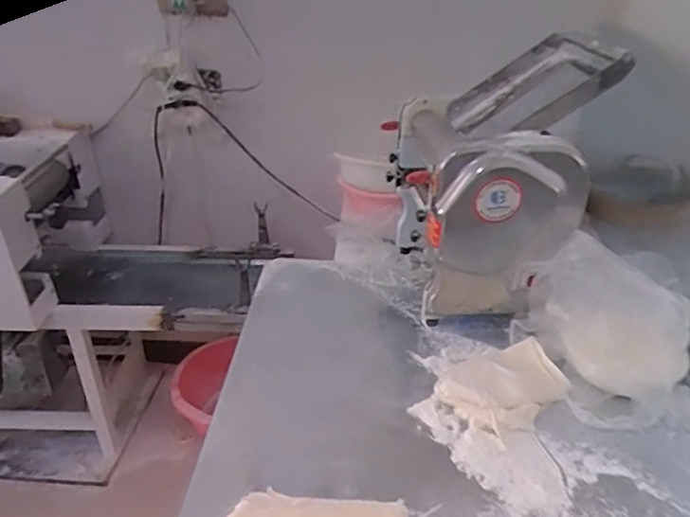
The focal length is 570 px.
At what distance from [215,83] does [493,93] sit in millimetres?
728

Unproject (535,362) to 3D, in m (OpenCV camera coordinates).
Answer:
(0.329, 0.179, 0.974)

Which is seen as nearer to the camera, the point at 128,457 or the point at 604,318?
the point at 604,318

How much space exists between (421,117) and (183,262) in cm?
89.7

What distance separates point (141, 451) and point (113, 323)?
0.510m

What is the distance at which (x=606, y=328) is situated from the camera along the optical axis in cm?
87.8

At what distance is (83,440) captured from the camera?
1.721 m

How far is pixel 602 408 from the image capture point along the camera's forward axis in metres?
0.889

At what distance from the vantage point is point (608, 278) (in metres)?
0.932

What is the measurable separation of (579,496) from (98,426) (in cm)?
142.4

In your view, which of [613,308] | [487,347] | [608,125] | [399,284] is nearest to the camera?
[613,308]

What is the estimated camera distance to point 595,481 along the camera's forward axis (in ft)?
2.633

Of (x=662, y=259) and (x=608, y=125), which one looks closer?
(x=662, y=259)

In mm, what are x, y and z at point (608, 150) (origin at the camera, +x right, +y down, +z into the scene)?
(778, -320, 1669)

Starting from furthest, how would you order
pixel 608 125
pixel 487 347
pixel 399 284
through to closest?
pixel 608 125
pixel 399 284
pixel 487 347

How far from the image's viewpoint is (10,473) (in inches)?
67.10

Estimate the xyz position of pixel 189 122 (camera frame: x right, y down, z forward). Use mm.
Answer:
(-409, -357, 1485)

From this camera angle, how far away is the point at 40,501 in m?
1.697

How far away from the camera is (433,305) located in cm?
107.5

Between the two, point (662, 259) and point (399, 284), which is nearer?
point (662, 259)

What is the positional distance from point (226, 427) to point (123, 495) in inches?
40.98

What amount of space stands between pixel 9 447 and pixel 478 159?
1.653 m

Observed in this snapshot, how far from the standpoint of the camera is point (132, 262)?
5.575ft
